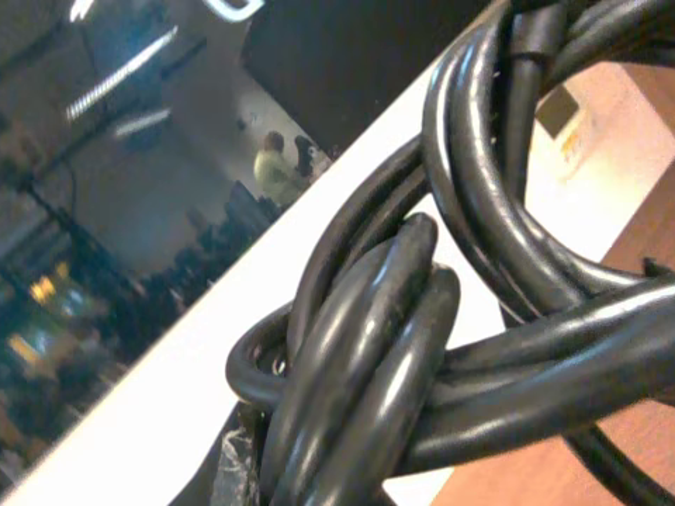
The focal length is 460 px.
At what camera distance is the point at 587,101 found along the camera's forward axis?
0.736m

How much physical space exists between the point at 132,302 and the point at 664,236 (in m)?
0.729

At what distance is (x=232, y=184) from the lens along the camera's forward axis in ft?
1.925

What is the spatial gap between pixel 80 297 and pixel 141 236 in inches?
3.92

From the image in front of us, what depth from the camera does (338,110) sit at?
25.45 inches

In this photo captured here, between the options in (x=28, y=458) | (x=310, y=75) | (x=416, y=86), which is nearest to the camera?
(x=28, y=458)

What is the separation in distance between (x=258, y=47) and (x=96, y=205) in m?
0.300

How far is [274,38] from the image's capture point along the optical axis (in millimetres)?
619

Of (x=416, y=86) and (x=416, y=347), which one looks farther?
(x=416, y=86)

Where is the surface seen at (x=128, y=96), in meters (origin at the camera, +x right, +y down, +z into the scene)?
(-0.260, -0.196, 0.547)

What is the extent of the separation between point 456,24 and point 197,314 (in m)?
0.590

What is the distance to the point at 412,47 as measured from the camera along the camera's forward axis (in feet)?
2.288

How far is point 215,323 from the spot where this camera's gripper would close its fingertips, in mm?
454

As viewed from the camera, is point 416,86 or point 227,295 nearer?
point 227,295

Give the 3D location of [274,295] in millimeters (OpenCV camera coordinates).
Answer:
(-76, 51, 544)

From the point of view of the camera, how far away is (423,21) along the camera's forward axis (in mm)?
708

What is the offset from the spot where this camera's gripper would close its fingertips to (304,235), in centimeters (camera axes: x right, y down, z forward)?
(-3.3, -5.6, 47.7)

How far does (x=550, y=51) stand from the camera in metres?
0.083

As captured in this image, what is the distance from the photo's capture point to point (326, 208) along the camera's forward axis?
586 millimetres

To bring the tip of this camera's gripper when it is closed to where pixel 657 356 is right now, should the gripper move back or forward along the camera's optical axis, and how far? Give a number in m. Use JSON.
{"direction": "back", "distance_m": 0.036}

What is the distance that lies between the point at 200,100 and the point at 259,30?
5.18 inches

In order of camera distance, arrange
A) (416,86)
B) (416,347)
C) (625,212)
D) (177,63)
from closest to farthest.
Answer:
(416,347)
(177,63)
(416,86)
(625,212)

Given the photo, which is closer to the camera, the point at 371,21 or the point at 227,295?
the point at 227,295

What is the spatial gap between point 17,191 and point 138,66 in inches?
8.30

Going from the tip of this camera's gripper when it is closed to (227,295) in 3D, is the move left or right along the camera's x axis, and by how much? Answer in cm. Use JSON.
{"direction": "left", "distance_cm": 12.4}

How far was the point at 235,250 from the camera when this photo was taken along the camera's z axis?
22.85 inches

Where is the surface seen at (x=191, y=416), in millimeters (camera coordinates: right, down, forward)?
(-166, 186, 505)
